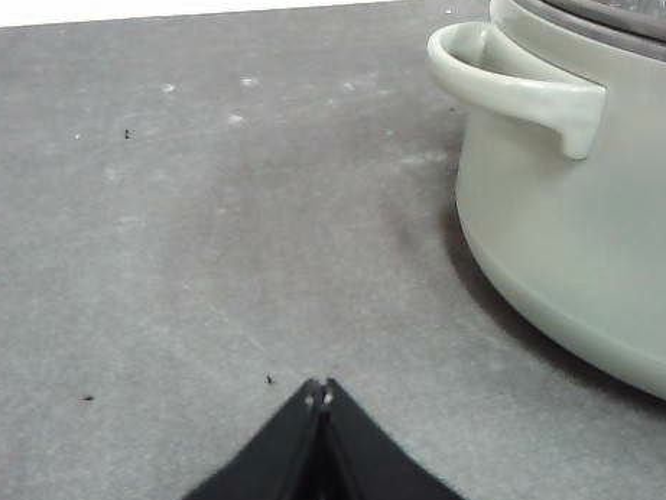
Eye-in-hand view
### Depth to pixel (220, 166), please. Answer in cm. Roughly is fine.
About 42 cm

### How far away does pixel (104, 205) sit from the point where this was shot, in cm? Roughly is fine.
About 38 cm

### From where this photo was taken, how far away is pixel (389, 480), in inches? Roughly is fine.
About 3 in

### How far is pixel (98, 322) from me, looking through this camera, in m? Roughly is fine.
About 0.30 m

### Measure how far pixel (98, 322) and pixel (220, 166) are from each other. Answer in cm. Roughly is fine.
About 15 cm

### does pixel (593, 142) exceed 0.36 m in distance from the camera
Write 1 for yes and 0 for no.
0

